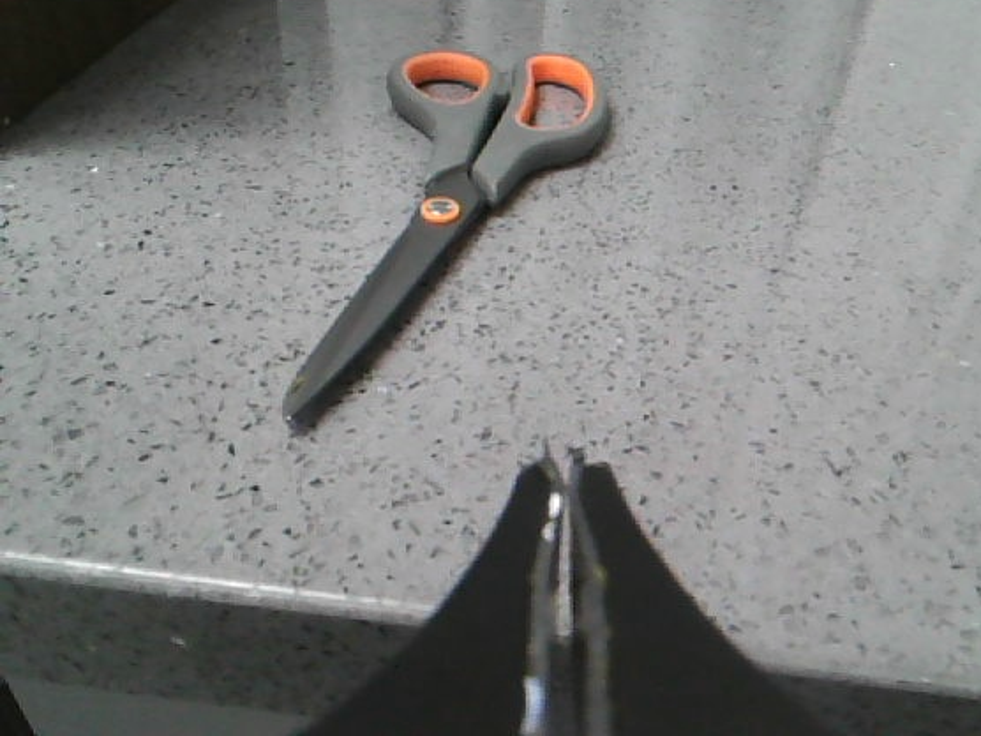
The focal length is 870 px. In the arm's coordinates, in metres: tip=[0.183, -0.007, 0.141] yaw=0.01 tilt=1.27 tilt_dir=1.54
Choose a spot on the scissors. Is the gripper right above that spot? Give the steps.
Scissors: at (450, 207)
Where the gripper would land: (547, 692)
Gap right in the image ≈ -0.029 m
Gap up in the image ≈ 0.131 m
Image right, in the arm's axes = (cos(yaw), sin(yaw)) = (cos(0.01), sin(0.01)) = (1.000, 0.010)
Image up, in the arm's axes = (-sin(yaw), cos(yaw)) = (-0.010, 1.000)
Move = gap right × image right + gap up × image up = -0.029 × (1.000, 0.010) + 0.131 × (-0.010, 1.000) = (-0.030, 0.131) m
Goal = tip + move = (0.183, -0.007) + (-0.030, 0.131) = (0.153, 0.124) m
Distance to move = √((-0.030)² + 0.131²) = 0.134 m
Lined up (within 0.02 m)? 0.134 ≥ 0.02, so no
